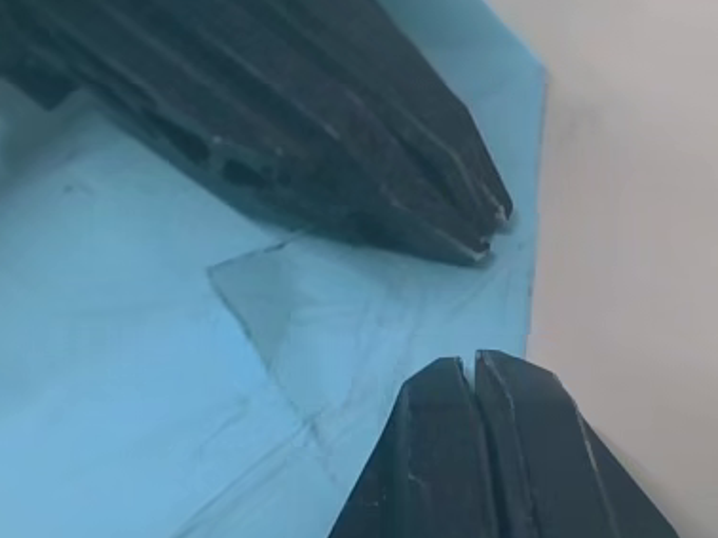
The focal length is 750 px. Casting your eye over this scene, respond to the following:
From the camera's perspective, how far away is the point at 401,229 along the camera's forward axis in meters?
0.100

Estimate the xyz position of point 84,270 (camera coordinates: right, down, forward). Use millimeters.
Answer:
(-42, 0, 117)

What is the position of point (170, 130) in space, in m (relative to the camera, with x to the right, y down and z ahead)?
(-0.025, -0.018, 0.101)

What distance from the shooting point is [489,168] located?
9.9 cm

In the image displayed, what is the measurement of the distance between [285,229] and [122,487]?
0.044 m

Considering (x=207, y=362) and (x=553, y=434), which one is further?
(x=207, y=362)

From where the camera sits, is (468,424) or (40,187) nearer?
(468,424)

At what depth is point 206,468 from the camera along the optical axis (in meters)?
0.098

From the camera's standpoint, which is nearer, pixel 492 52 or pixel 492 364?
pixel 492 364

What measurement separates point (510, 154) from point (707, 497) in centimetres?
5.7

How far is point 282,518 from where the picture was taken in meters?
0.094

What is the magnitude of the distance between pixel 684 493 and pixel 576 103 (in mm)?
64

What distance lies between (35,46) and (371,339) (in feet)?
0.204

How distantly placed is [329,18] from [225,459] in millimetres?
60

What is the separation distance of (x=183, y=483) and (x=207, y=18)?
0.060 meters

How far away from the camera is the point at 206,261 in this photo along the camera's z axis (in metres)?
0.117

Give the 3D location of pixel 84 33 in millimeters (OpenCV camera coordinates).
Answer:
(-36, -31, 100)

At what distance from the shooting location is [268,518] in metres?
0.094

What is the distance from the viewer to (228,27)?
99 mm

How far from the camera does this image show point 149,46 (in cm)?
9.9

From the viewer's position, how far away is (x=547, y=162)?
115 millimetres
